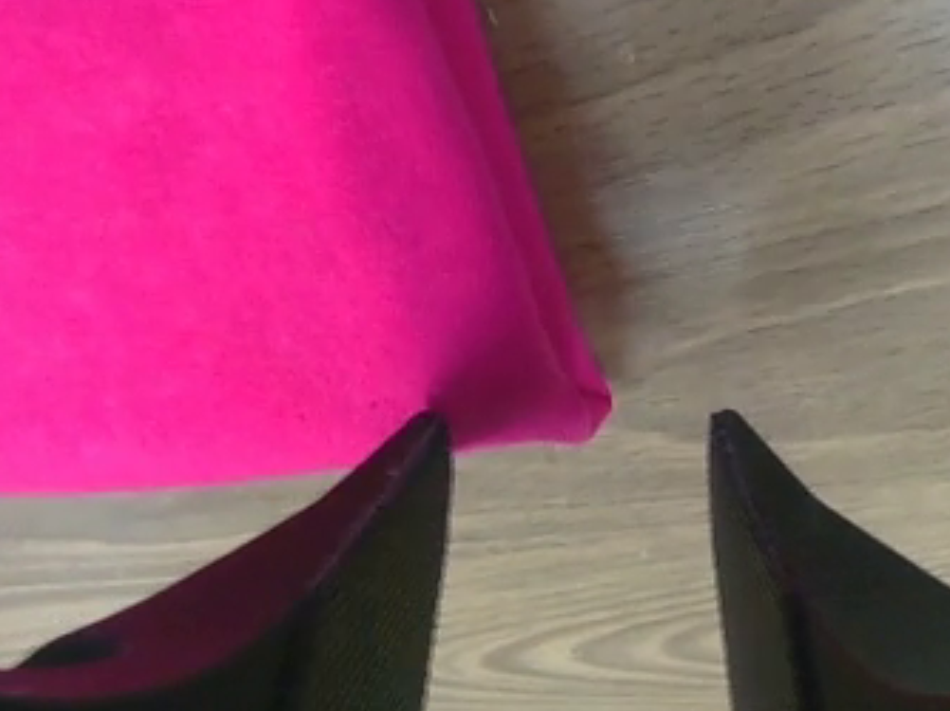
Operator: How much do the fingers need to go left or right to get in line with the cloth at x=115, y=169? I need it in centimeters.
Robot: Left by 5.6 cm.
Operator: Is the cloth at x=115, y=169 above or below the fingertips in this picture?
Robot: Above.
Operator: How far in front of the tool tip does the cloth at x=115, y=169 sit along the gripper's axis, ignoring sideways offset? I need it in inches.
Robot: About 0.7 in.
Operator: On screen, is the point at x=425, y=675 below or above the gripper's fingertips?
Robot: Below.
